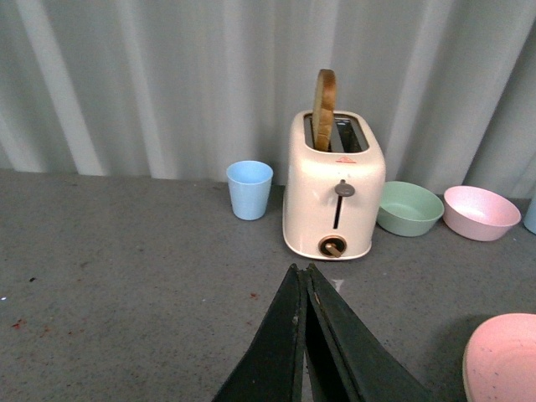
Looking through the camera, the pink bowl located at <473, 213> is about 63.4 cm away.
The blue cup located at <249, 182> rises 8.3 cm from the work surface.
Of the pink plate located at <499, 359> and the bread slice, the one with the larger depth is the bread slice.
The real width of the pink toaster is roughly 12.8 cm.
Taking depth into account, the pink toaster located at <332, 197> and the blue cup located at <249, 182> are 22.3 cm apart.
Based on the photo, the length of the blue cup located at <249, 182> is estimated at 10.9 cm.
